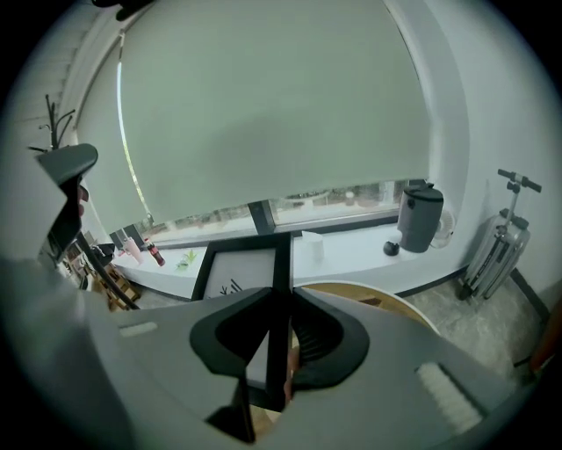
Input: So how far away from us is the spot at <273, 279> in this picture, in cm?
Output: 11.4cm.
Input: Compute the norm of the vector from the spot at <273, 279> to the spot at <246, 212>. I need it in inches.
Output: 32.6in.
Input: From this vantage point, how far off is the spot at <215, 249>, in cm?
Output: 13.8cm.
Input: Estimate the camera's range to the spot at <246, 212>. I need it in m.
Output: 0.894m.
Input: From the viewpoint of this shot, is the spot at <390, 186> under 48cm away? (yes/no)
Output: No.
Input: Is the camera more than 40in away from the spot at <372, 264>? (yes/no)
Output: No.
